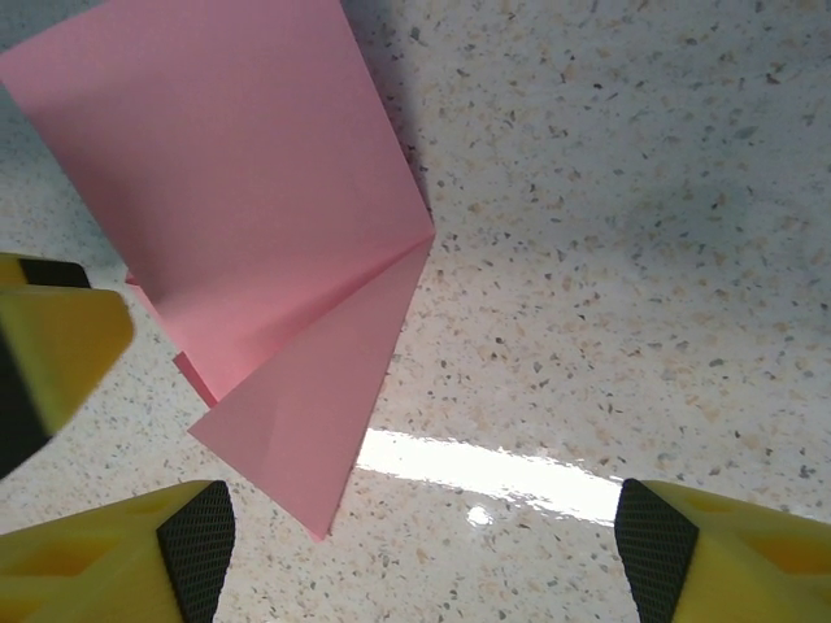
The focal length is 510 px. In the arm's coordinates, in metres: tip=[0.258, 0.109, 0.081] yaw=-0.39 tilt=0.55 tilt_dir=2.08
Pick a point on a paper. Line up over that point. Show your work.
Paper: at (217, 130)
Spot straight below the gripper: (526, 397)
Offset right in the picture: about -0.079 m
Offset up in the picture: about 0.082 m
Picture right, in the arm's axes = (cos(yaw), sin(yaw)) = (cos(-0.39), sin(-0.39)) = (0.925, -0.380)
Picture up, in the arm's axes = (-sin(yaw), cos(yaw)) = (0.380, 0.925)
Move = offset right * picture right + offset up * picture up = -0.079 * (0.925, -0.380) + 0.082 * (0.380, 0.925) = (-0.042, 0.106) m
Target = tip + move = (0.258, 0.109) + (-0.042, 0.106) = (0.216, 0.215) m
Length of the move = sqrt((-0.042)^2 + 0.106^2) = 0.114 m
Lined up already (within 0.02 m)? 0.114 >= 0.02, so no
